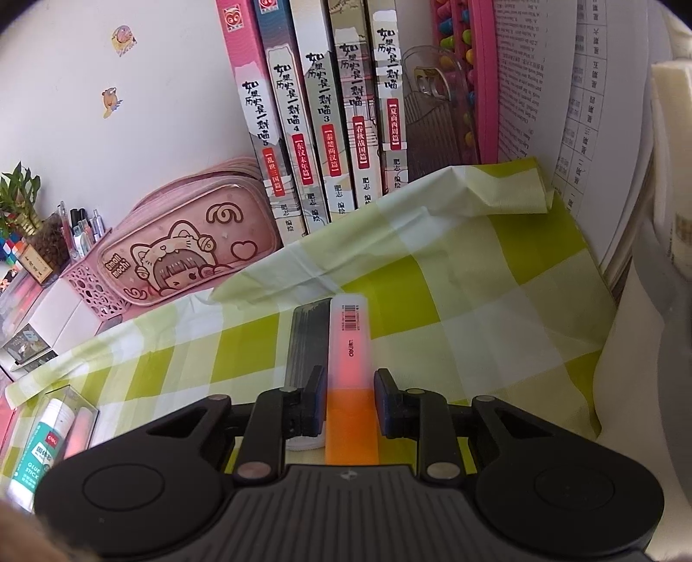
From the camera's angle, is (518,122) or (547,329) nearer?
(547,329)

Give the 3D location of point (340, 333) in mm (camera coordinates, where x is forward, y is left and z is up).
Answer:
(172, 4, -18)

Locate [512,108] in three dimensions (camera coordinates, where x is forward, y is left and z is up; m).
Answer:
(0.176, -0.116, 0.136)

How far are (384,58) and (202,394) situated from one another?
0.249 m

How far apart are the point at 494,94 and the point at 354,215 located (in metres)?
0.149

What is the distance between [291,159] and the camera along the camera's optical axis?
0.174 metres

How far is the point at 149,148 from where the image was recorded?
29.9 cm

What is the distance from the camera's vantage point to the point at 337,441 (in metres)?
0.120

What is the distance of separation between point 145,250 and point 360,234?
0.768ft

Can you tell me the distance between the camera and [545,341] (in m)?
0.151

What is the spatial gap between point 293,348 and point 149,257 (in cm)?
20.1

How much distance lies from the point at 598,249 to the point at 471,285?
8.4 centimetres

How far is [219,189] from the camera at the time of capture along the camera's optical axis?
0.868ft

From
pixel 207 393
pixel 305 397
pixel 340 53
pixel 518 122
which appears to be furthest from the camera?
pixel 207 393

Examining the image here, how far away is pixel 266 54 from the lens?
0.430 ft

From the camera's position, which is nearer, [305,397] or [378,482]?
[378,482]

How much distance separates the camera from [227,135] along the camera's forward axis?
307 mm

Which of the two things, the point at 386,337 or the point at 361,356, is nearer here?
the point at 361,356

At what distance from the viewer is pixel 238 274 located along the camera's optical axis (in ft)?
0.796

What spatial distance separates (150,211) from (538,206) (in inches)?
12.56

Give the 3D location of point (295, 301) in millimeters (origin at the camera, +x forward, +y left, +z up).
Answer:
(246, 40, -1)

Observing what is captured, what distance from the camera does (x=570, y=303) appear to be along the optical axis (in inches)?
5.59

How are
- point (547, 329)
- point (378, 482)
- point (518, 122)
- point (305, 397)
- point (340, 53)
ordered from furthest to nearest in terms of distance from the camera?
1. point (518, 122)
2. point (547, 329)
3. point (340, 53)
4. point (305, 397)
5. point (378, 482)
